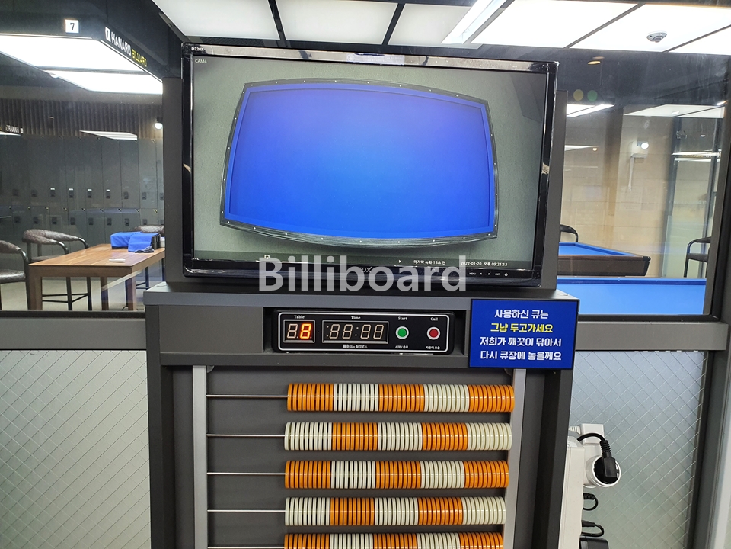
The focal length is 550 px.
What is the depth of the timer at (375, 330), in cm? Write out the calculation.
Endpoints: (276, 331), (453, 333)
Physical span ≈ 25.4 cm
Span in the image = √((453 - 276)² + (333 - 331)²) = 177 px
Depth = focal length × physical span / span in the image = 550 × 25.4 / 177 = 78.9 cm
